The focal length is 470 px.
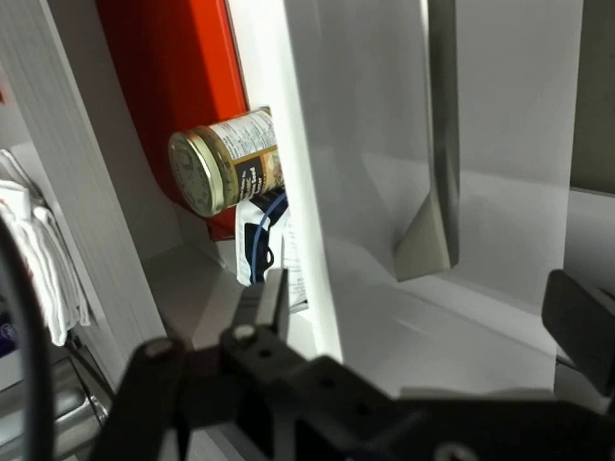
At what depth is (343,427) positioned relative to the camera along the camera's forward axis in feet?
0.26

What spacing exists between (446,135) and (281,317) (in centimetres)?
8.1

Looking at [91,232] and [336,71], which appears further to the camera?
[91,232]

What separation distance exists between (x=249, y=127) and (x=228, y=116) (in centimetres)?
9.2

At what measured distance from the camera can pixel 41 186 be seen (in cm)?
41.7

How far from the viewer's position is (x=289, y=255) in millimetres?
390

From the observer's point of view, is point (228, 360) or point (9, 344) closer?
point (228, 360)

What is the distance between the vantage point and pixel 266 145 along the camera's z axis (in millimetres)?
384

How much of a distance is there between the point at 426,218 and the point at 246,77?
1.024 ft

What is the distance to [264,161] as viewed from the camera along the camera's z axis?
1.258 feet

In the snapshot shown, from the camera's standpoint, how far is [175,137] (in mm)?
378

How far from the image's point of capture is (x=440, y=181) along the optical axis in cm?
16.1

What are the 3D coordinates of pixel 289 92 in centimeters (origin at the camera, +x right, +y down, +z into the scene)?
(-0.5, -4.3, 14.7)

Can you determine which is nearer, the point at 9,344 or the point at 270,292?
the point at 270,292

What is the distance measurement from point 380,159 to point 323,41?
4.7 centimetres

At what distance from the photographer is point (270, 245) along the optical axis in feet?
1.31

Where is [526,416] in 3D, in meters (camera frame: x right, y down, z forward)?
(0.043, 0.036, 0.090)

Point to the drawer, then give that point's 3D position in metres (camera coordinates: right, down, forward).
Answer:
(357,159), at (0.018, -0.025, 0.167)
